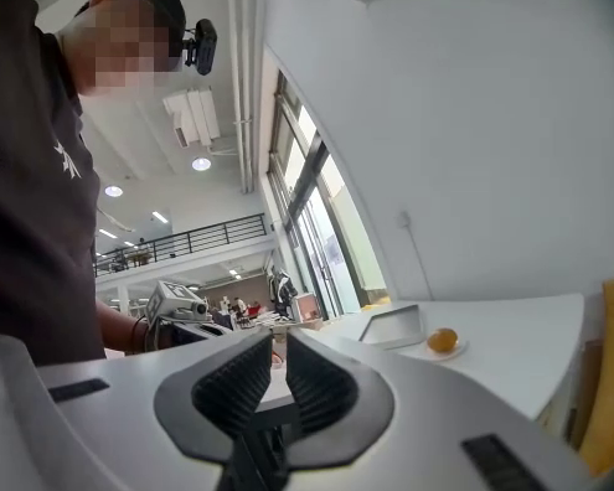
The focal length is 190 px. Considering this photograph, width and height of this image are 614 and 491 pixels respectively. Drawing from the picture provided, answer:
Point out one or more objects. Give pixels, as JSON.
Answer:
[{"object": "food", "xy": [442, 340]}]

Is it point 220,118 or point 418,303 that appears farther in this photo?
point 220,118

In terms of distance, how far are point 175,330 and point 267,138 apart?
4480 mm

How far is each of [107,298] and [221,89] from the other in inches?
257.58

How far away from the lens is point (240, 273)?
5205mm

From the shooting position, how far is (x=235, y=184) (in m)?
5.303

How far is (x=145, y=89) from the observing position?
2.117 metres

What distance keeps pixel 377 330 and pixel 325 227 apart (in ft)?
6.849

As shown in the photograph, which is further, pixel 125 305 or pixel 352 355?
pixel 125 305

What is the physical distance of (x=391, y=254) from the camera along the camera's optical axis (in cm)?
128.4

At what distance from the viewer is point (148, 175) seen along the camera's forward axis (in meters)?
3.963

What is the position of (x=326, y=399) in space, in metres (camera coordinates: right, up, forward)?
(0.011, -0.069, 0.072)

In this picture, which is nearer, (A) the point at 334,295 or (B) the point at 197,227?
(A) the point at 334,295

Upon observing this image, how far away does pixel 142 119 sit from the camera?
2.601 m

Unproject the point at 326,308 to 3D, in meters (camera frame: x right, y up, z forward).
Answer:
(0.390, -1.180, 3.476)

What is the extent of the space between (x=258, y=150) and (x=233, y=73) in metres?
1.842

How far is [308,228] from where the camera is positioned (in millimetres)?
3450

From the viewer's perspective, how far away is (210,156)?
14.146 ft
